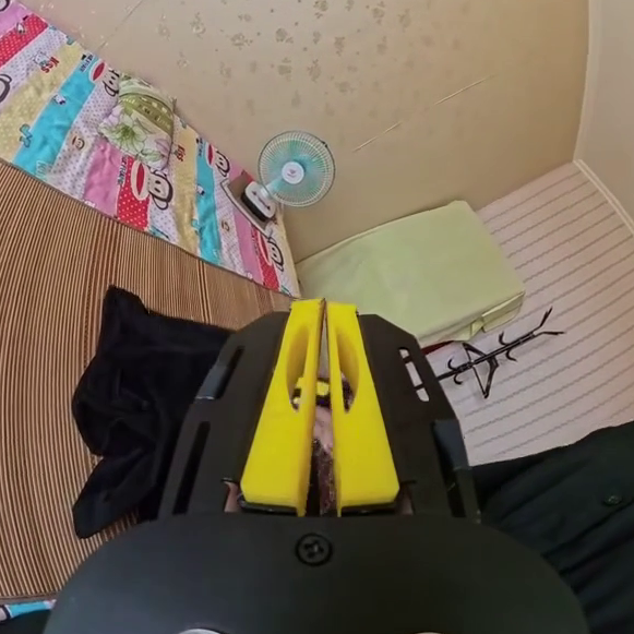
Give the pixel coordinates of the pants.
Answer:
(133, 392)

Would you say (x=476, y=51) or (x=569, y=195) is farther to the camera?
(x=569, y=195)

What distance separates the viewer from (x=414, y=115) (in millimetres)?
1400

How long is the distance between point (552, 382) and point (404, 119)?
6.489 feet

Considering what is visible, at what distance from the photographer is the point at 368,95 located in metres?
1.249

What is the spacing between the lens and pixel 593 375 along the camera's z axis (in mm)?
1634

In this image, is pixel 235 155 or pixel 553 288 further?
pixel 553 288

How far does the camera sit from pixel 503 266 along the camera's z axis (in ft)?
6.242

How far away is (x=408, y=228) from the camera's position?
2120 mm

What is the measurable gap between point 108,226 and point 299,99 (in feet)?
3.424

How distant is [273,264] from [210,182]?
42.8 cm

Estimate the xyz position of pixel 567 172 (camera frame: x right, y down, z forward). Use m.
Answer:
(2.175, -1.247, 1.952)

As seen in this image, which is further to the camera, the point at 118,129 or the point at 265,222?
the point at 265,222

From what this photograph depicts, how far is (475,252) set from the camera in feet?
6.474

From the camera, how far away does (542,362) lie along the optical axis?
5.990ft

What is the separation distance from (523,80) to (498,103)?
0.230 metres

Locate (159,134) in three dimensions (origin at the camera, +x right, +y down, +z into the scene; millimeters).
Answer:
(-543, -615, 866)

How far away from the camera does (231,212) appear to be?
117.8 centimetres
